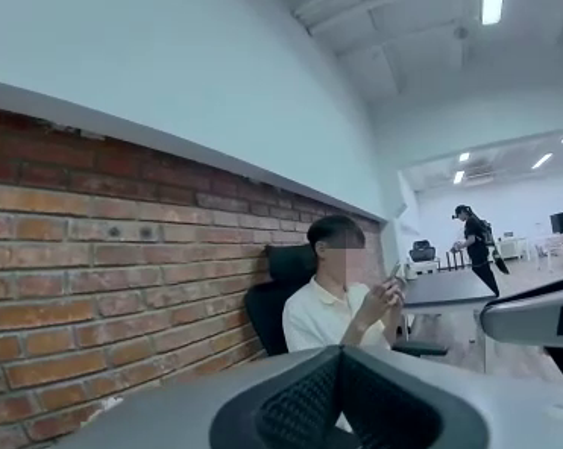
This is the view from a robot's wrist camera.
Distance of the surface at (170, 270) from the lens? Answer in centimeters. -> About 65.3 cm.
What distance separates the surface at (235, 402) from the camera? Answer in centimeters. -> About 6.2 cm.
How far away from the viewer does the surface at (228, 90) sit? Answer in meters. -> About 0.772 m.
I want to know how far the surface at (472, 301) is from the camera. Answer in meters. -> About 0.886 m.
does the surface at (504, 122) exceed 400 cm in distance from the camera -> Nope.
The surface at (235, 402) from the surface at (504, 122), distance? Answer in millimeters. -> About 3456 mm.
